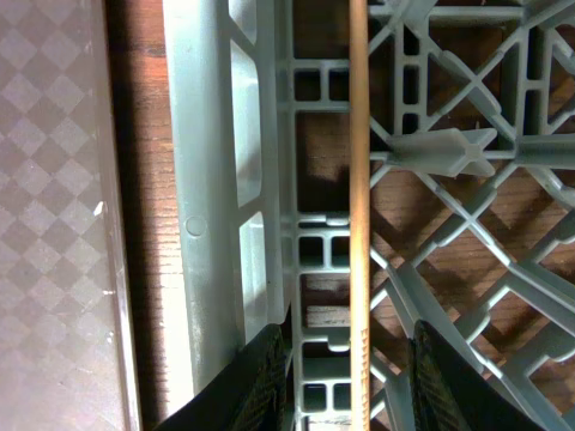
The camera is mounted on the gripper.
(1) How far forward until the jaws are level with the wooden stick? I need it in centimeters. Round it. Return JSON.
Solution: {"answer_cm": 6}
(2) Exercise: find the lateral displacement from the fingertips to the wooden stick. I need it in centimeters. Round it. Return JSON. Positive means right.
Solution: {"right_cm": 1}
